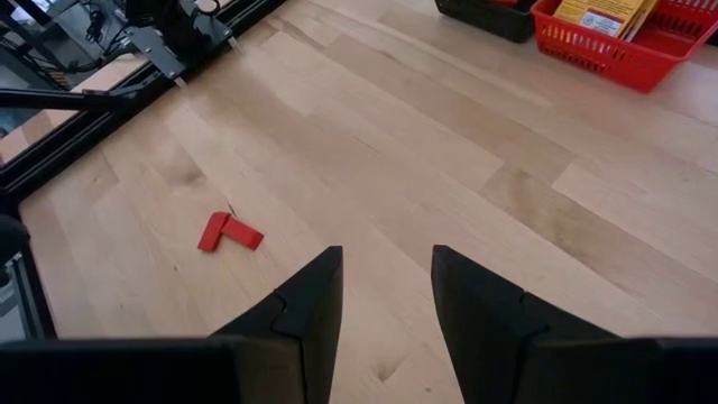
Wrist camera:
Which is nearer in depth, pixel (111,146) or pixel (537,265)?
Pixel (537,265).
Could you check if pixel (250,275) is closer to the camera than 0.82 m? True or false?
True.
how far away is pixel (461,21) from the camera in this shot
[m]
Approx. 0.497 m.
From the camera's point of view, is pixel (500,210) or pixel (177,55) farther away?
Pixel (177,55).
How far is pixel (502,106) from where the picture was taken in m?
Approx. 0.410 m.
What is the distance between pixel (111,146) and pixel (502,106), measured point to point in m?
Approx. 0.556 m.
